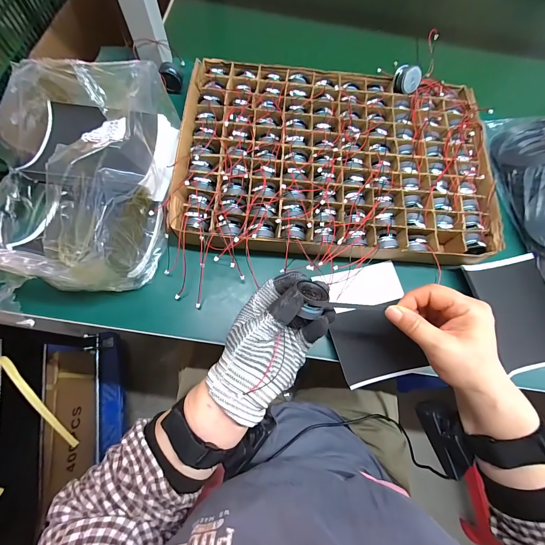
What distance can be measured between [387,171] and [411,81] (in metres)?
0.150

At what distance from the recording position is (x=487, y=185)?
390mm

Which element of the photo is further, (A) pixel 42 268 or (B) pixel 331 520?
(A) pixel 42 268

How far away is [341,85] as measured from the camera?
1.414 ft

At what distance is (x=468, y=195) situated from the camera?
1.265 feet

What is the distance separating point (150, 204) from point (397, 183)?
322mm

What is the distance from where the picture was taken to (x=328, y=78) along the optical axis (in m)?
0.432

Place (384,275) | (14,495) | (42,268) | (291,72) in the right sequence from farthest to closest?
(14,495) → (291,72) → (384,275) → (42,268)

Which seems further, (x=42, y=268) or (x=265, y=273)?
(x=265, y=273)

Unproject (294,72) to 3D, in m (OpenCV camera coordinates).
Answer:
(0.033, -0.304, 0.430)

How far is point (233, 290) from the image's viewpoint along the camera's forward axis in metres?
0.374

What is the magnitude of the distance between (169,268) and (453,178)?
0.398m

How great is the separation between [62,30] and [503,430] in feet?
3.718

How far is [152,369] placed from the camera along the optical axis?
3.122ft

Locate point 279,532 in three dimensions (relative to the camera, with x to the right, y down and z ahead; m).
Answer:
(0.005, 0.194, 0.212)

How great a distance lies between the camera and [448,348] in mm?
244

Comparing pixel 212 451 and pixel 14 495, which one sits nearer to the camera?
pixel 212 451

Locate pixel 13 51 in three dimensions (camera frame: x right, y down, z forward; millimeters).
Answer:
(-657, -561, 718)

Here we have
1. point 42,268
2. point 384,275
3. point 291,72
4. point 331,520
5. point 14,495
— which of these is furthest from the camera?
point 14,495

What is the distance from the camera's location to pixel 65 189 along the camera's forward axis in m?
0.248

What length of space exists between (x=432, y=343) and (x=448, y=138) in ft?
1.041

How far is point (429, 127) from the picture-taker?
16.41 inches

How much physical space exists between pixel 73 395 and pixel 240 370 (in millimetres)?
719
